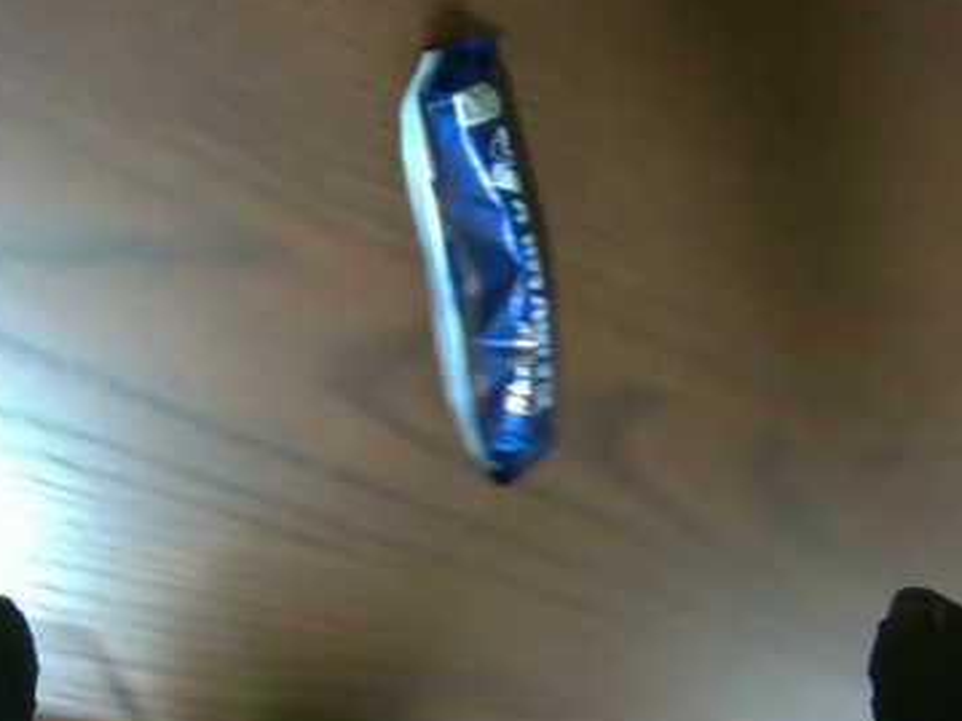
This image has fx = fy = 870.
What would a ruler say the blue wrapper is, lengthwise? That's around 0.143 meters.
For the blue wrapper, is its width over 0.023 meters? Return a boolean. true
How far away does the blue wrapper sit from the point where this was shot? Roughly 0.274 meters.
